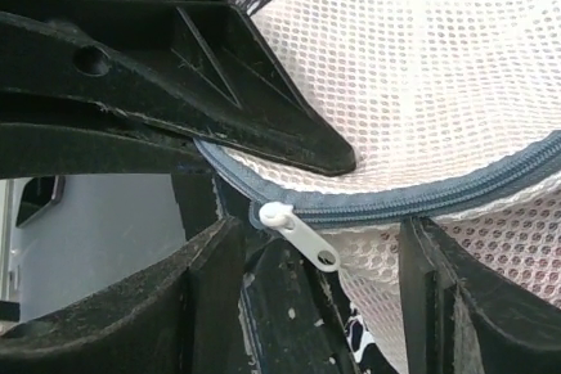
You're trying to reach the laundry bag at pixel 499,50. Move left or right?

right

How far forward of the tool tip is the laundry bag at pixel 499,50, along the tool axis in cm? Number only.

7.3

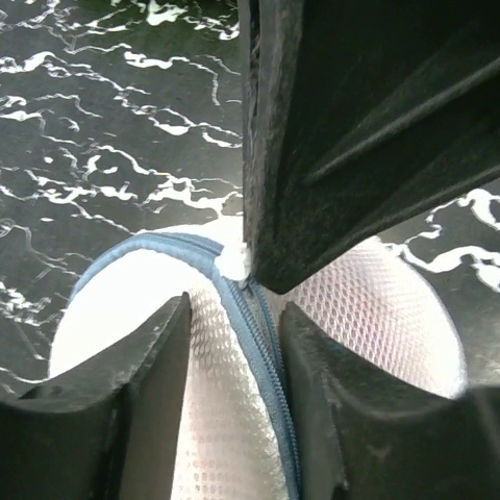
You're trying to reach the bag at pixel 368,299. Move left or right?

right

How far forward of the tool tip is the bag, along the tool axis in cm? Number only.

1.2

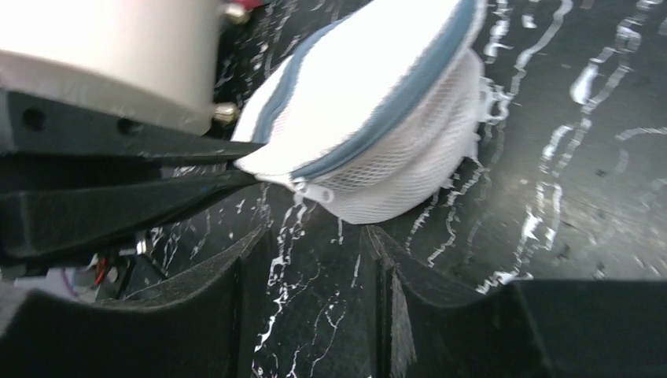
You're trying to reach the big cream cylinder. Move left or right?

left

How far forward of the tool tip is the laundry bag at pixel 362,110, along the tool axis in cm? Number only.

2.9

